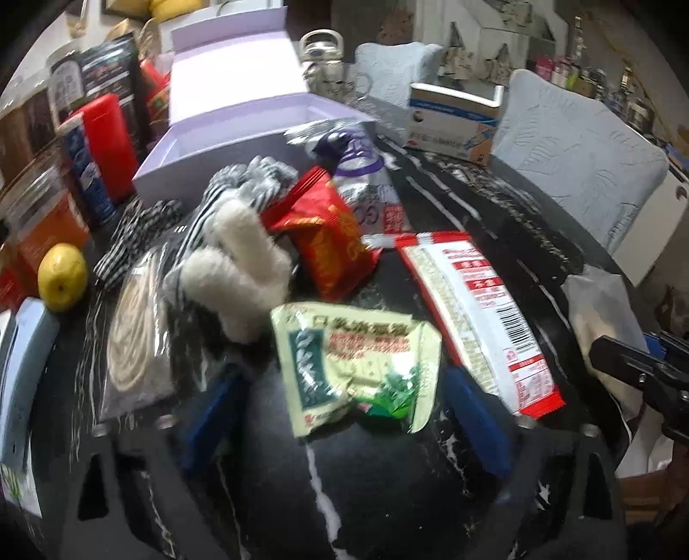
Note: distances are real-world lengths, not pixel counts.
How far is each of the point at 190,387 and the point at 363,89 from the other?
37.40 inches

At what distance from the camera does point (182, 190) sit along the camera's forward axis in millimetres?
179

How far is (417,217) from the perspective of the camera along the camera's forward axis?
200mm

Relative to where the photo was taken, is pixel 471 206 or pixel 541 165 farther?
pixel 541 165

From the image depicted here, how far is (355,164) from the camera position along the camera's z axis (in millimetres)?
162

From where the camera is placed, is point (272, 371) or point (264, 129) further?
point (264, 129)

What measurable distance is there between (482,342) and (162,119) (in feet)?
1.714

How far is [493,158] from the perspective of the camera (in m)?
0.322

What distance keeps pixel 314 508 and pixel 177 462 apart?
0.061m

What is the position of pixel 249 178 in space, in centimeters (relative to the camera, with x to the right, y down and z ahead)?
(-5.3, -6.4, 13.4)

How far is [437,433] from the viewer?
9.9cm

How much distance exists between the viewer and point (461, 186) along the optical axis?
24.2 cm

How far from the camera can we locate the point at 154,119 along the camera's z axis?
290mm

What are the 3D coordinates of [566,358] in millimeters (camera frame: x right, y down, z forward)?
(139, 42, 117)

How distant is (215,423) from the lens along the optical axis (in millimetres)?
75

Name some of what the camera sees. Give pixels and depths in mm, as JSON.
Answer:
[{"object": "green packet", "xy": [353, 365], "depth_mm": 104}, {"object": "lavender box", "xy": [240, 130], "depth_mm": 331}]

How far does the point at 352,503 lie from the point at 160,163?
339 mm
